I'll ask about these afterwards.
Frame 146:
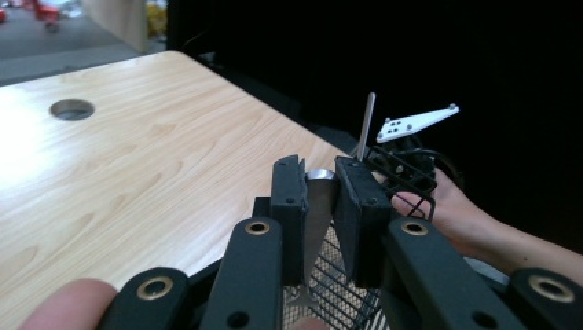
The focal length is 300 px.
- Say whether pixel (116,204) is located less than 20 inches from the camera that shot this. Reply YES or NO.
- YES
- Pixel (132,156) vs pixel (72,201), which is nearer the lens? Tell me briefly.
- Closer: pixel (72,201)
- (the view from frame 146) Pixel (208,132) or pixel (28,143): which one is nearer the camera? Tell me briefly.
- Pixel (28,143), by the look of it.
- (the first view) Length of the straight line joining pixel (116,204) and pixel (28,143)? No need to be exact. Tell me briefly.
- About 5 inches, straight-line.
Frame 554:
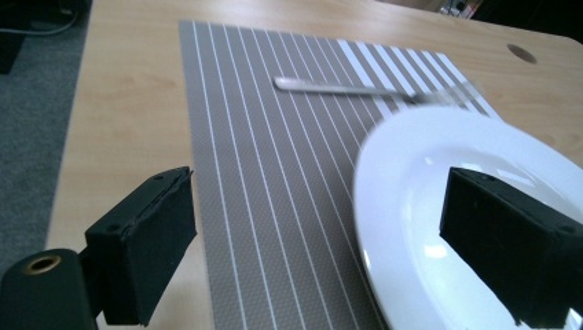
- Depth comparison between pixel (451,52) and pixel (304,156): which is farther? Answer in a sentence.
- Pixel (451,52) is the farther one.
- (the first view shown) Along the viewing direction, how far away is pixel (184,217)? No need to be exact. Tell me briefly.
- 13 inches from the camera.
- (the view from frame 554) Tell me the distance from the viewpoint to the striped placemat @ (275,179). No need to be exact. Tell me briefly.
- 7 inches.
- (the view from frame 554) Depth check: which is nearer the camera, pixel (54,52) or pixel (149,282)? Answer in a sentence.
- Pixel (149,282) is in front.
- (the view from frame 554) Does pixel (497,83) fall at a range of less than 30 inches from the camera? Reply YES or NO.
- YES
